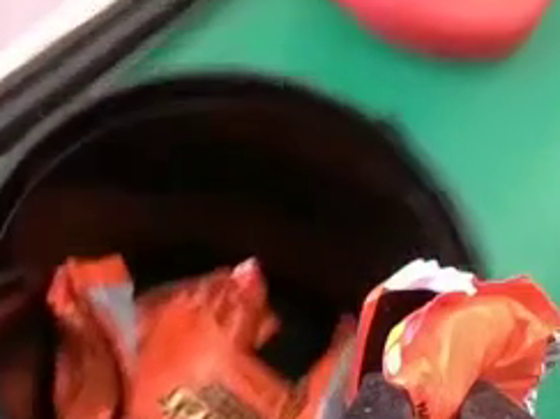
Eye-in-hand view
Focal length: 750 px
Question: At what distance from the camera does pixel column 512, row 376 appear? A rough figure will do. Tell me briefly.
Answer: Measured from the camera, pixel column 512, row 376 is 105 mm away.

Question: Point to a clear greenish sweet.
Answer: This image doesn't seem to have a clear greenish sweet in it.

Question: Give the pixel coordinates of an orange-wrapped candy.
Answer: column 471, row 341

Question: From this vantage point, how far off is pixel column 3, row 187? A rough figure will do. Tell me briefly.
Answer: Pixel column 3, row 187 lies at roughly 205 mm from the camera.

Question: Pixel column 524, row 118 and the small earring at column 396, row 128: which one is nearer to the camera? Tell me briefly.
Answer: This image doesn't seem to have a small earring in it.

